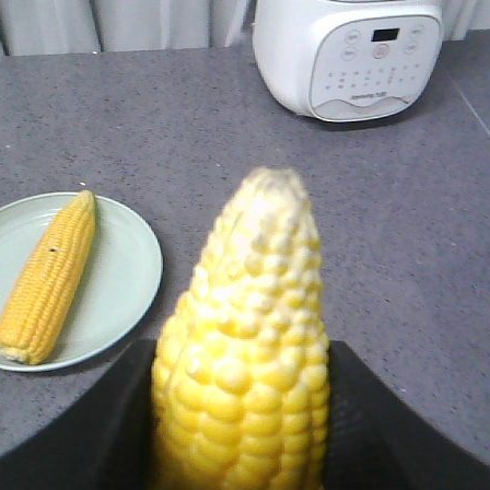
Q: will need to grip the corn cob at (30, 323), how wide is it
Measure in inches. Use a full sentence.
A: A grasp on the corn cob at (30, 323) requires a jaw opening of about 1.8 inches.
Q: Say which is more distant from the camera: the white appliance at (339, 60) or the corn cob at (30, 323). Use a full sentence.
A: In this photo, of the white appliance at (339, 60) and the corn cob at (30, 323), the more distant one is the white appliance.
